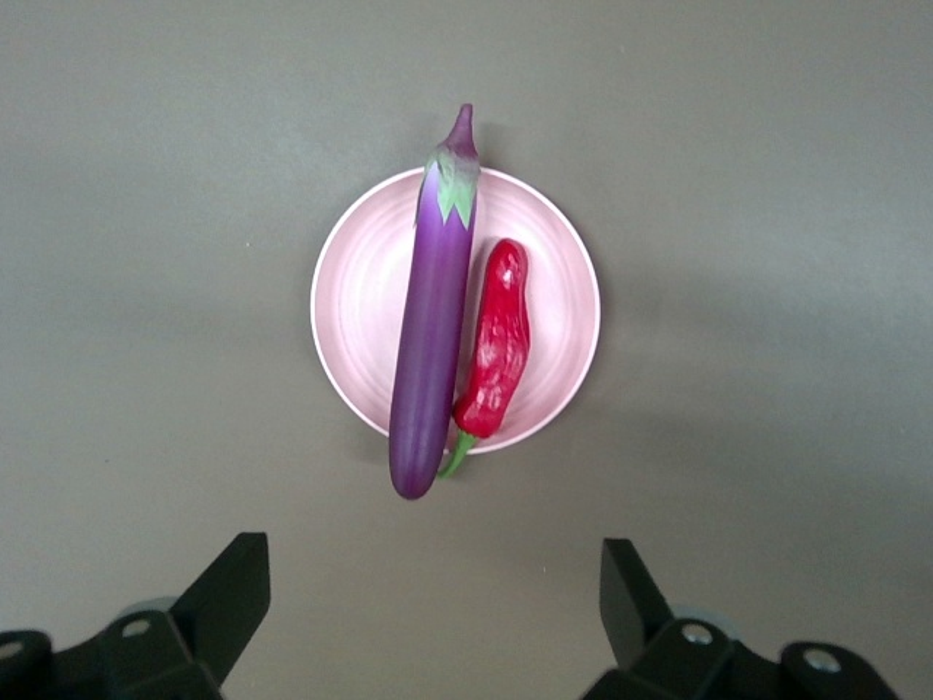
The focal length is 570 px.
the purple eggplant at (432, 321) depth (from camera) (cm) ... 35.4
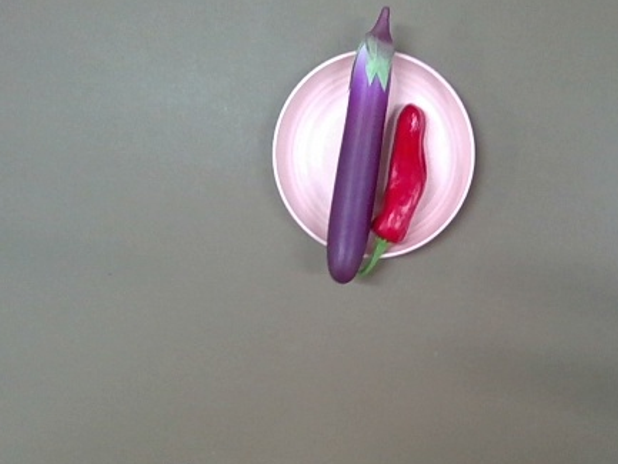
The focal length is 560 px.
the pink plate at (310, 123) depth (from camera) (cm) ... 55.3
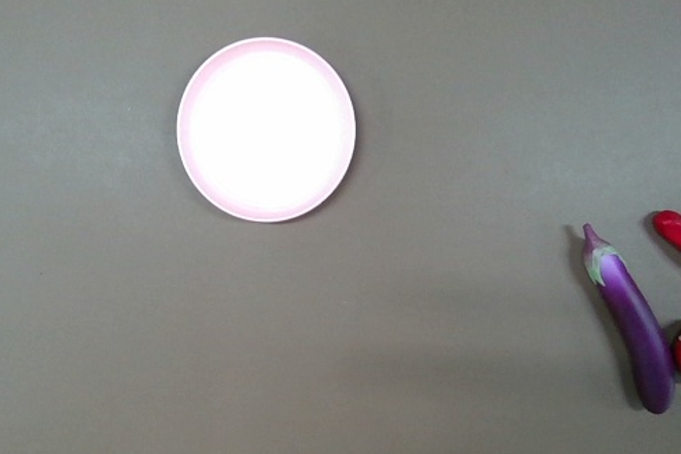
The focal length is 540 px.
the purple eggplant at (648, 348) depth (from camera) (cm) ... 61.8
